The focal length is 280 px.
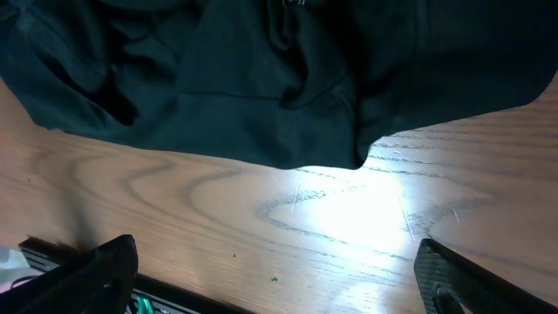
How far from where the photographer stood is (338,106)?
0.534 feet

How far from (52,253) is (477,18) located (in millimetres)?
681

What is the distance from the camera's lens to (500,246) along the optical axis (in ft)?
0.65

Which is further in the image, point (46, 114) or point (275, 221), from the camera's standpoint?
point (46, 114)

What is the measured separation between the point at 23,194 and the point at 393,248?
0.59m

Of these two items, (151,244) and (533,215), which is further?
(151,244)

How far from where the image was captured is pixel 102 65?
0.24m

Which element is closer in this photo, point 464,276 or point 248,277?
point 464,276

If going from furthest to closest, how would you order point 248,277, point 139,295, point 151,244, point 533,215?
point 139,295
point 151,244
point 248,277
point 533,215

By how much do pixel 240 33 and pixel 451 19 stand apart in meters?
0.12

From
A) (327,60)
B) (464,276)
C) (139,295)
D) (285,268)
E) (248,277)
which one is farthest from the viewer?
(139,295)

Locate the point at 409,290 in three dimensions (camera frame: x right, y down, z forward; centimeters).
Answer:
(11.4, 11.6, 24.2)

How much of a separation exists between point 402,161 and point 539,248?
10.4cm

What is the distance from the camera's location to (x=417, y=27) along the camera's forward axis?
0.523 ft

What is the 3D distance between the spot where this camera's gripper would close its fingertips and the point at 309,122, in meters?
0.10

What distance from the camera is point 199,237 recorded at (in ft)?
1.09

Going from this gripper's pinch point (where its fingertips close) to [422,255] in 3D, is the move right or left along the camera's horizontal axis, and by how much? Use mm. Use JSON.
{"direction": "right", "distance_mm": 48}

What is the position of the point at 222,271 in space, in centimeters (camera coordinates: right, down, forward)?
(-6.5, 14.0, 34.0)

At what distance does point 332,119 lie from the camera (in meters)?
0.17

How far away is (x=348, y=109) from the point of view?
164mm

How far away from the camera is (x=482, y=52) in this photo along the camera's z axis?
14.9cm

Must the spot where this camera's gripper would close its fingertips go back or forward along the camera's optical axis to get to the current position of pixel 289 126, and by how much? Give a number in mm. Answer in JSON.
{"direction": "forward", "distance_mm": 83}

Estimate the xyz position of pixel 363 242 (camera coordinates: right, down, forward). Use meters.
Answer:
(0.074, 0.074, 0.242)

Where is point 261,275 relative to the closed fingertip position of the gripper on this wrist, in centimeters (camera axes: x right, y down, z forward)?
(-1.6, 9.8, 21.8)

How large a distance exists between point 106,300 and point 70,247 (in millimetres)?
533

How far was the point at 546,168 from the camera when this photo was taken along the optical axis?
0.17 metres

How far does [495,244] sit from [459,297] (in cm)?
16.5
